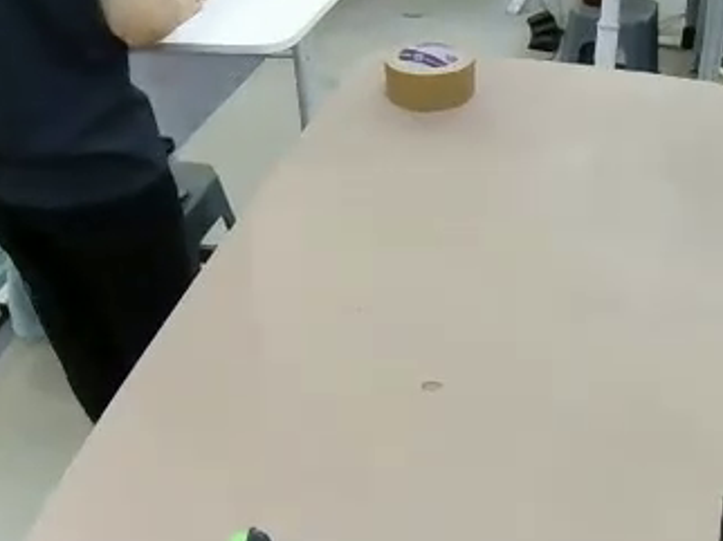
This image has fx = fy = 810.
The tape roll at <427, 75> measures 4.0 inches across.
